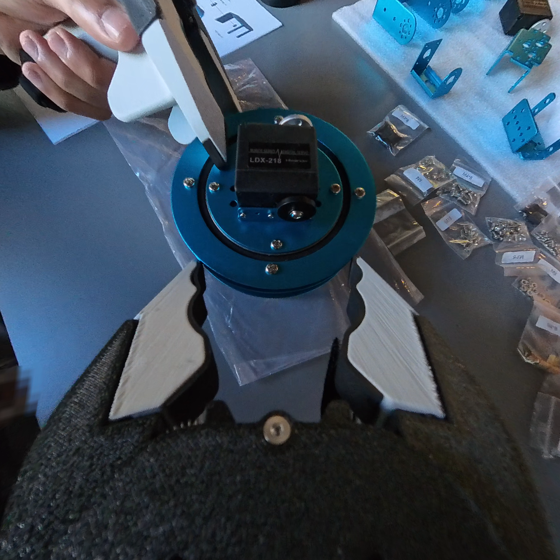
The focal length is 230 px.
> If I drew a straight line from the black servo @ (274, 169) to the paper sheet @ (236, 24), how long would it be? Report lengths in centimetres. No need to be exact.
30 centimetres.
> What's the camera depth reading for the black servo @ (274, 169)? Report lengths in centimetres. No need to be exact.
11 centimetres.
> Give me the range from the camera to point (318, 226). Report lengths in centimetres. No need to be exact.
13 centimetres.
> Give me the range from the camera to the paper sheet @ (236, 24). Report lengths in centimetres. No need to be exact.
28 centimetres.
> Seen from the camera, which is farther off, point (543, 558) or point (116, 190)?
Point (116, 190).
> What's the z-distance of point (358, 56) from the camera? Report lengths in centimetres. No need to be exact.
27 centimetres.
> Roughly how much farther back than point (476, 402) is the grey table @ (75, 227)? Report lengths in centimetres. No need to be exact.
14 centimetres.
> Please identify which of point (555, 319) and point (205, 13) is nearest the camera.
Point (555, 319).
